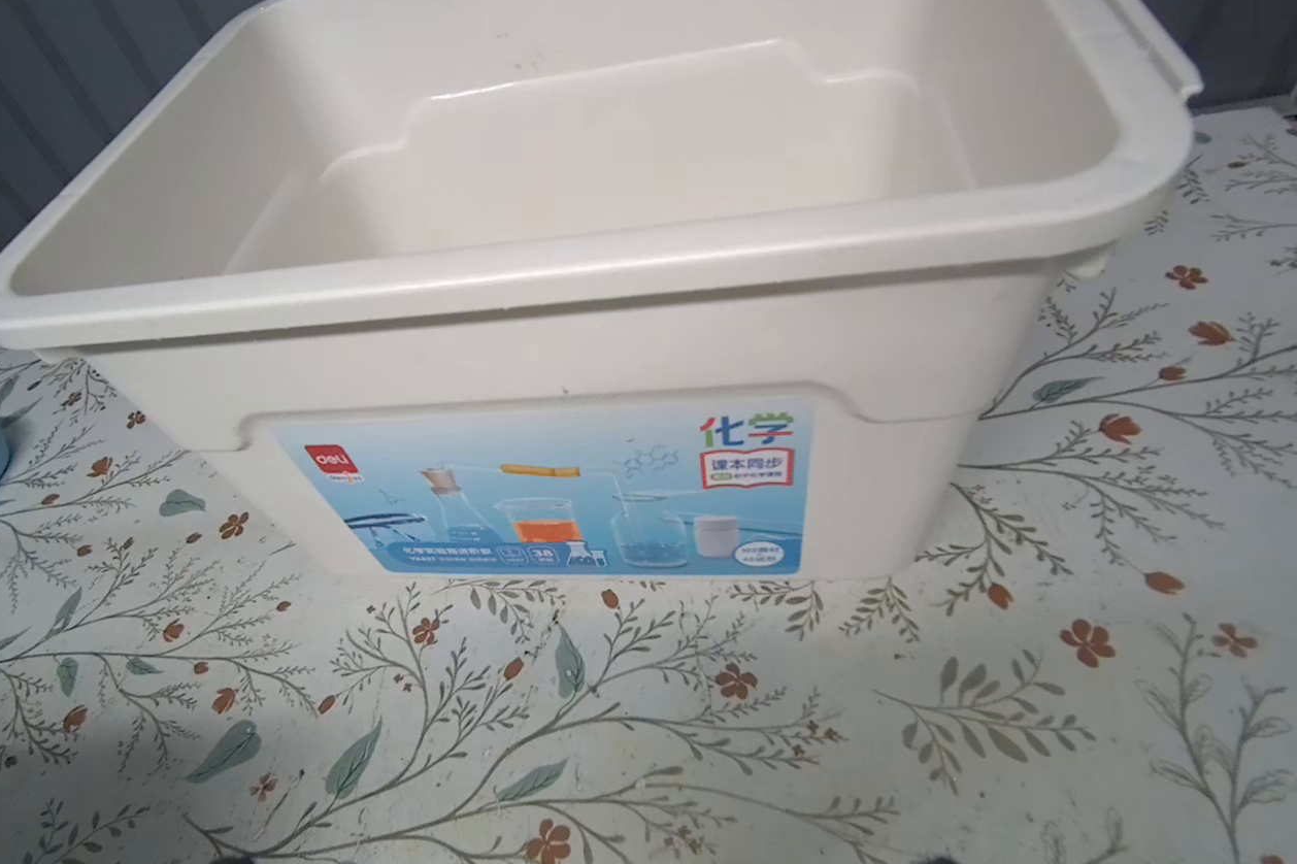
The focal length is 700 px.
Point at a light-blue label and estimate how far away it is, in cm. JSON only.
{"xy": [658, 489], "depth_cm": 24.0}
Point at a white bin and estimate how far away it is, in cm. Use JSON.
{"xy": [658, 326], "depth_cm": 17.8}
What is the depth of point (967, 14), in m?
0.241
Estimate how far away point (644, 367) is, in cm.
19.1
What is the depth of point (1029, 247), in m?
0.138
